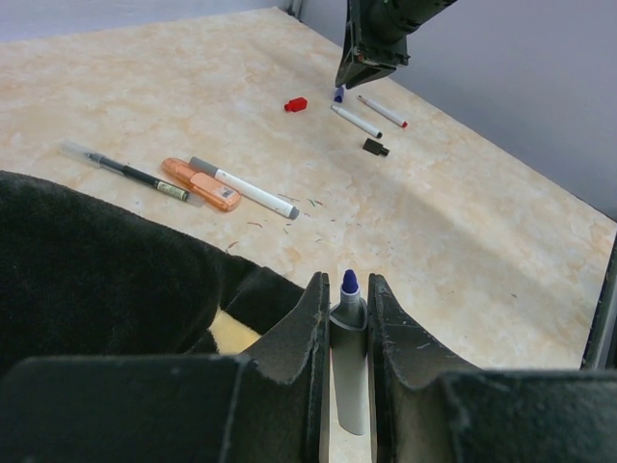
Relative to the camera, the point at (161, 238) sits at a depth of 219 mm.
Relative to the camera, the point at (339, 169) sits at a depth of 499 mm.
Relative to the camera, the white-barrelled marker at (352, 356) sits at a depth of 124 mm.
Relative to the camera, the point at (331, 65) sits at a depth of 685 mm.
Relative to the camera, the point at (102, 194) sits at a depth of 391 mm.
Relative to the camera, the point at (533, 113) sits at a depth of 653 mm.
